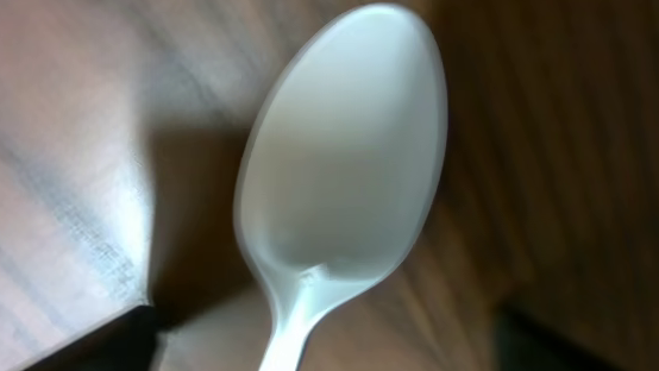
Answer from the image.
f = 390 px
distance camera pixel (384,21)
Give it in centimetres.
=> 6.8 centimetres
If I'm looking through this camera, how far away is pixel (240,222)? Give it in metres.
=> 0.085 metres
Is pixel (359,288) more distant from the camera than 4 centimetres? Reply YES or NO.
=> YES
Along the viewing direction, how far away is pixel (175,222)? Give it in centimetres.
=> 8.5 centimetres
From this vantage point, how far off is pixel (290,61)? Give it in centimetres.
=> 7.2 centimetres
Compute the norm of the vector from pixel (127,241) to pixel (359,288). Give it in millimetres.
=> 55 millimetres
